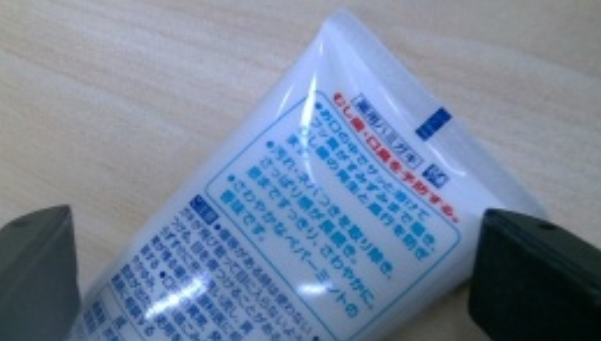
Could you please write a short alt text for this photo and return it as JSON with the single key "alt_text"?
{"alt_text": "A white tube with blue and red Japanese text lying on a pale wood-grain surface, with dark gripper fingers at the lower corners."}
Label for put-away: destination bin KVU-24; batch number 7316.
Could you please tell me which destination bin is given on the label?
The destination bin is KVU-24.
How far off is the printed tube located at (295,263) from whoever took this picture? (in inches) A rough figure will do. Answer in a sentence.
The camera is separated from the printed tube located at (295,263) by 4 inches.
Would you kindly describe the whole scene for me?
A white, glossy tube covered in Japanese text, mostly blue with a line of red, lies at an angle on a light wood-grain surface. Two dark gripper fingers show at the lower left and lower right edges of the view.
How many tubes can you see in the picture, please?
One tube.
